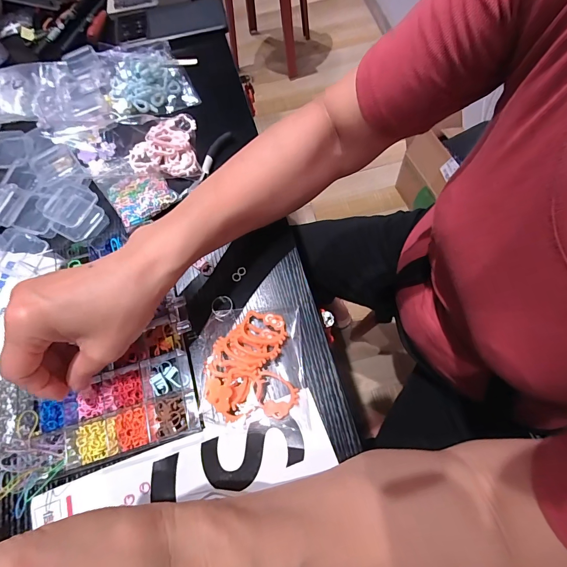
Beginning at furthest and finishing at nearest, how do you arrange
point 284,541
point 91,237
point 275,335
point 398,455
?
point 91,237
point 275,335
point 398,455
point 284,541

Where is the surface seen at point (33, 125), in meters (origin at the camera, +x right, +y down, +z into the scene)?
(-0.310, -0.196, 0.417)

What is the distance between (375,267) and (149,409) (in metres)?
0.42

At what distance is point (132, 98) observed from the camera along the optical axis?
409 mm

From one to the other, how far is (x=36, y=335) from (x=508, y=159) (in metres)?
0.34

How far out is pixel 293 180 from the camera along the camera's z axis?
0.30 meters

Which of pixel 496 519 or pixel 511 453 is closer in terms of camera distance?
pixel 496 519

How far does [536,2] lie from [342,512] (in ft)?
1.03

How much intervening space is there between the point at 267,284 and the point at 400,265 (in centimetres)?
28.7

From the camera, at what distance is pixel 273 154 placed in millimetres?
292

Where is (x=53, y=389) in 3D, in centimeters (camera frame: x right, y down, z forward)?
(-17.3, 7.9, 25.3)

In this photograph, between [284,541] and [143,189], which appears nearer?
[284,541]

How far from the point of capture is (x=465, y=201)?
284 mm

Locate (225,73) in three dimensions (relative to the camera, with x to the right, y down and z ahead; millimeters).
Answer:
(-81, -295, 472)

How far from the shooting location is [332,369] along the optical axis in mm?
301

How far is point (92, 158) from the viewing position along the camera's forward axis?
39.9cm

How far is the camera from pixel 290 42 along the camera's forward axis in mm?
1293

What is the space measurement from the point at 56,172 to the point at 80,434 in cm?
29.1

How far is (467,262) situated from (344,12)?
1.72 metres

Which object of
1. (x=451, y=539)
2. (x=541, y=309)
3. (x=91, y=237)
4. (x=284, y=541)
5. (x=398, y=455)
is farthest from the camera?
(x=91, y=237)

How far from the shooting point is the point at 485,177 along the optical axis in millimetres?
263

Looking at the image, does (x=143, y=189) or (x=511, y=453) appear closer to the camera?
(x=511, y=453)

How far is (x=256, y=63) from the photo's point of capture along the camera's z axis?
57.84 inches
